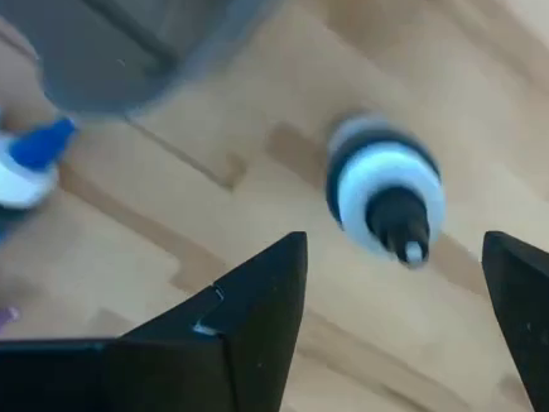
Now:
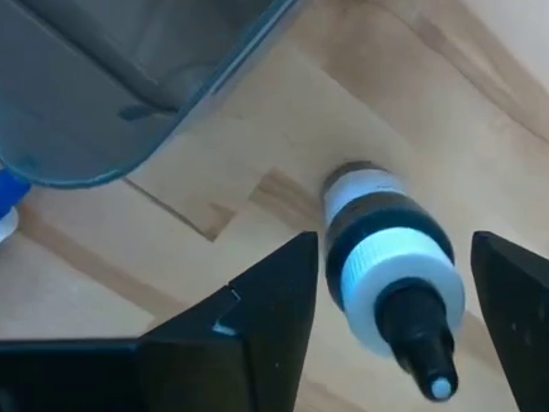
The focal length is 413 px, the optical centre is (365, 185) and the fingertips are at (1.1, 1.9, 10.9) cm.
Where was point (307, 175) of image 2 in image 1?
[313, 124]
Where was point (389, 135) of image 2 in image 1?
[391, 87]
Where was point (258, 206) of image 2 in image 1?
[269, 157]
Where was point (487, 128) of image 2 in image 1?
[484, 78]
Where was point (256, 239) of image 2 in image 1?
[270, 189]
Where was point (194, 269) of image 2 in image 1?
[214, 218]
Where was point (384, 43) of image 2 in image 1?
out of view
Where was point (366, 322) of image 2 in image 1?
[358, 224]
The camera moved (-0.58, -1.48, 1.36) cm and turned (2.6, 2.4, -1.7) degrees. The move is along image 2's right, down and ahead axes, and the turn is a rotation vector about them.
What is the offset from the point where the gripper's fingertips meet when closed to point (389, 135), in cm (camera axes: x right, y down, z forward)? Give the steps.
In image 1: (391, 87)
Lens distortion: small
With the camera's turn undone = (391, 87) rotated by (-2.6, -2.4, 1.7) degrees = (376, 107)
Parallax in y = 107 - 135 = -28 px
Pixels from centre = 107 - 185 = -78 px
Depth = (focal length * move down - pixels from centre * move ahead) / parallax = (413 * (-1.48) - (-78) * 1.36) / (-28) = (-611.24 - (-106.08)) / (-28) = -505.16 / (-28) = 18.0 cm
Right of the camera = (x - centre x) * depth / focal length = (389 - 365) * 18.0 / 413 = 1.0 cm
Down from the camera = (y - centre y) * depth / focal length = (135 - 185) * 18.0 / 413 = -2.2 cm
From the fingertips = (right, down, depth) - fingertips = (1.0, -2.2, 18.0) - (1.1, 1.9, 10.9) = (-0.1, -4.1, 7.1) cm
Between the fingers? no
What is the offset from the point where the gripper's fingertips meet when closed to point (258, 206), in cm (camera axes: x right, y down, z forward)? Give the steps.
In image 1: (269, 157)
Lens distortion: small
With the camera's turn undone = (269, 157) rotated by (-2.6, -2.4, 1.7) degrees = (251, 172)
Parallax in y = 172 - 206 = -34 px
Pixels from centre = 172 - 185 = -13 px
Depth = (focal length * move down - pixels from centre * move ahead) / parallax = (413 * (-1.48) - (-13) * 1.36) / (-34) = (-611.24 - (-17.68)) / (-34) = -593.56 / (-34) = 17.5 cm
Right of the camera = (x - centre x) * depth / focal length = (258 - 365) * 17.5 / 413 = -4.5 cm
Down from the camera = (y - centre y) * depth / focal length = (206 - 185) * 17.5 / 413 = 0.9 cm
From the fingertips = (right, down, depth) - fingertips = (-4.5, 0.9, 17.5) - (1.1, 1.9, 10.9) = (-5.6, -1.0, 6.6) cm
Between the fingers? no
